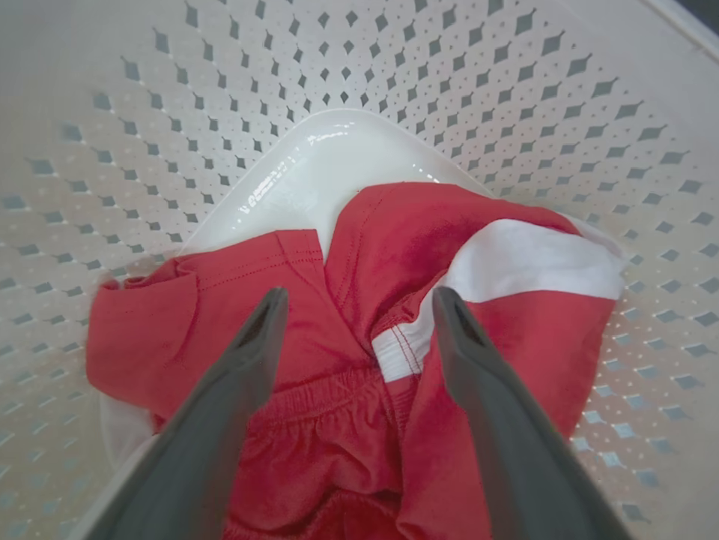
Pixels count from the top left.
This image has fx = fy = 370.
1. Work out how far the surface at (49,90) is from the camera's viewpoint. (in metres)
0.098
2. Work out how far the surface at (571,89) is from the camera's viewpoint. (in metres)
0.147
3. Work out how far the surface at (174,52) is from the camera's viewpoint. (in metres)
0.125
